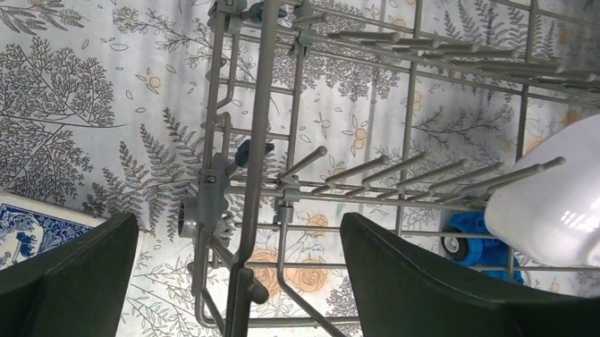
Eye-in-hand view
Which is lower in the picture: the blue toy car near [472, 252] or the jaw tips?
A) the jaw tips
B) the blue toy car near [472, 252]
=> B)
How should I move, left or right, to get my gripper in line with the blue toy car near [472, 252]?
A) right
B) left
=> A)
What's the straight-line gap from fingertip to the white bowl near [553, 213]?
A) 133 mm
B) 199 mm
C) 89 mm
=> B)
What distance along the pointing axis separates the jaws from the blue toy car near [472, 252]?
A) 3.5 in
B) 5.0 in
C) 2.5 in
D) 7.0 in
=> C)
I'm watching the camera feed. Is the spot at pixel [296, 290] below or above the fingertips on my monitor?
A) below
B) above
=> A)
